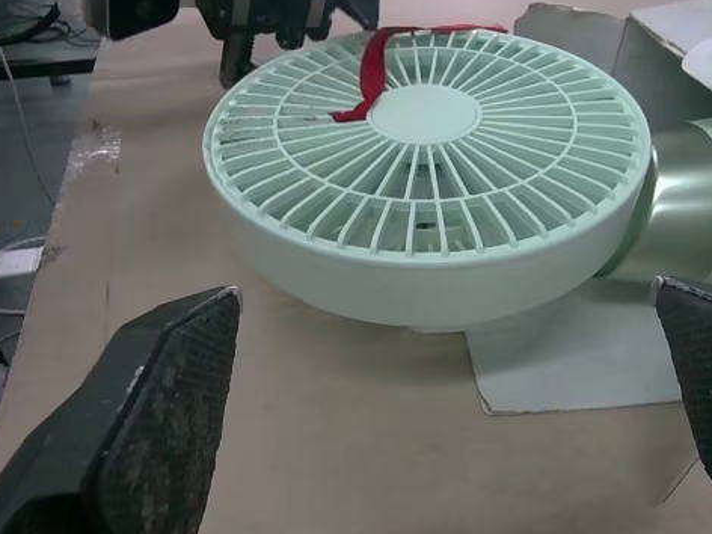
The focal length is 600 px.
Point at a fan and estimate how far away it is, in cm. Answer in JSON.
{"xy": [457, 207], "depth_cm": 15.6}
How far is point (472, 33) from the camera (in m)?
0.23
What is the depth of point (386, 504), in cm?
16.9
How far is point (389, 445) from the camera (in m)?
0.18
